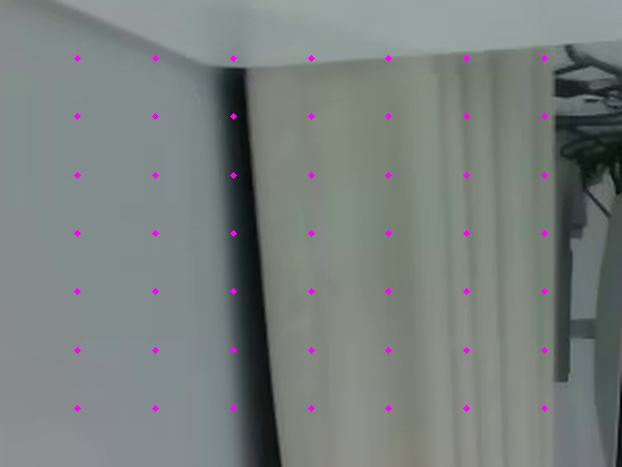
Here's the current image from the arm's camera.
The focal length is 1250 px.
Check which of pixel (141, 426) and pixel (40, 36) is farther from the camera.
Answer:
pixel (141, 426)
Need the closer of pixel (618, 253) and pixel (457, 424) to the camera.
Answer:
pixel (457, 424)
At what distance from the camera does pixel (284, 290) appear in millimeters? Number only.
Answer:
722
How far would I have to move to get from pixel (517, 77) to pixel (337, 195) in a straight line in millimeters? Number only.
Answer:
124
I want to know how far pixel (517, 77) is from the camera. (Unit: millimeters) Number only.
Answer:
714
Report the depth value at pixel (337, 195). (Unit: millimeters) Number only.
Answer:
710
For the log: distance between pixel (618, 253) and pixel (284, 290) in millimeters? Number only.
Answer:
1274
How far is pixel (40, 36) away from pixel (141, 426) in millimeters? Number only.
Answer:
196
